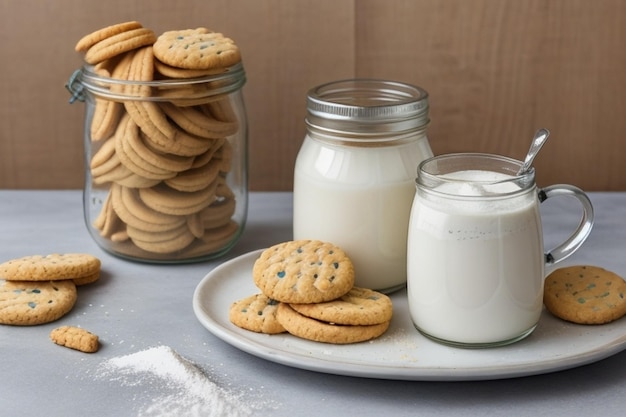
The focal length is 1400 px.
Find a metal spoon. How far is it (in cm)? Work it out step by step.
Location: (534, 150)
Endpoints: (518, 176), (545, 129)
Apparent size = √((545 - 518)² + (176 - 129)²) = 54 px
Physical size ≈ 3.2 cm
Distance from the camera = focal length · physical size / apparent size = 1400 · 3.2 / 54 = 83.0 cm
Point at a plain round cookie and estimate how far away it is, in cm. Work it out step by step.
Location: (325, 328)
Endpoints: (278, 320), (384, 332)
Apparent size = √((384 - 278)² + (332 - 320)²) = 107 px
Physical size ≈ 6.2 cm
Distance from the camera = focal length · physical size / apparent size = 1400 · 6.2 / 107 = 81.1 cm
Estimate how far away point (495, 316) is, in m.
0.809
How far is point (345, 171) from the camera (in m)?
0.876
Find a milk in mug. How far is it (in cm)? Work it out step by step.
Location: (476, 261)
Endpoints: (472, 343), (480, 171)
Apparent size = √((480 - 472)² + (343 - 171)²) = 172 px
Physical size ≈ 9.9 cm
Distance from the camera = focal length · physical size / apparent size = 1400 · 9.9 / 172 = 80.6 cm
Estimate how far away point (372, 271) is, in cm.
89.1
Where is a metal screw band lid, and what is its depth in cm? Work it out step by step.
Location: (367, 106)
Endpoints: (307, 105), (427, 106)
Apparent size = √((427 - 307)² + (106 - 105)²) = 120 px
Physical size ≈ 7.5 cm
Distance from the camera = focal length · physical size / apparent size = 1400 · 7.5 / 120 = 87.5 cm
